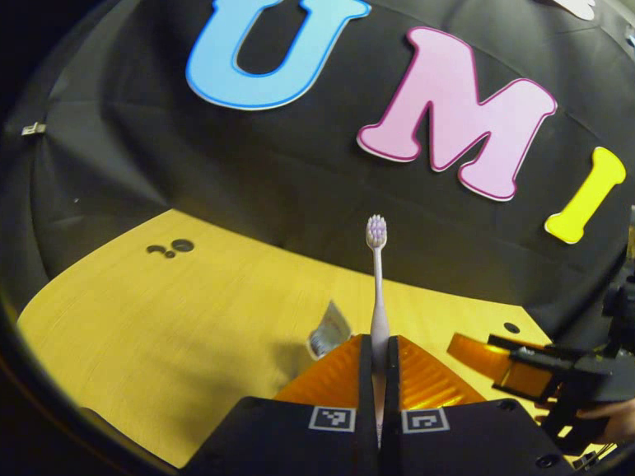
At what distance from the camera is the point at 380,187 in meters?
0.492

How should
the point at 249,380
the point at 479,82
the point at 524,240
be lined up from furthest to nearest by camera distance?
the point at 524,240, the point at 479,82, the point at 249,380

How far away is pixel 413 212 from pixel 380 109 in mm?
247

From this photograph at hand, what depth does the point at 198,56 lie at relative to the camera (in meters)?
0.372

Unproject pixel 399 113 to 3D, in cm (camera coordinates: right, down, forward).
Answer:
(13.4, -25.3, 40.3)

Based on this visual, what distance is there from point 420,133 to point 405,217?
0.646 ft

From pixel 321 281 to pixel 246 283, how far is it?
0.543ft

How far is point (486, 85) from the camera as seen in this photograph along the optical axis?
33.4cm

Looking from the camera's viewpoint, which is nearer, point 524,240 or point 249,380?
point 249,380

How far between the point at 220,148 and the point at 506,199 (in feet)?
2.044

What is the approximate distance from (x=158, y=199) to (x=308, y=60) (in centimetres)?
51.0

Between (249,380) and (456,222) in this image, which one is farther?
(456,222)

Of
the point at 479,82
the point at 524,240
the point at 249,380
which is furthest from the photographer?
the point at 524,240

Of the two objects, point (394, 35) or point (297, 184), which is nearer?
point (394, 35)

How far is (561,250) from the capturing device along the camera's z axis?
0.482m

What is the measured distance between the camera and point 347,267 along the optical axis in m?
0.625

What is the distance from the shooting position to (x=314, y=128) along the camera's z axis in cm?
44.8

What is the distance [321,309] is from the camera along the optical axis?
1.589 ft

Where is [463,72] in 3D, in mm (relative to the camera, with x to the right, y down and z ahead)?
(241, -342, 332)

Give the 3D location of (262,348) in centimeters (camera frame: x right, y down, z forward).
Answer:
(-9.1, 18.6, 36.1)

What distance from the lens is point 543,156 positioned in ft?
1.242

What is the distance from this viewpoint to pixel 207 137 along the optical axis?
483mm

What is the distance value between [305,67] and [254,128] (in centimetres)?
16.2
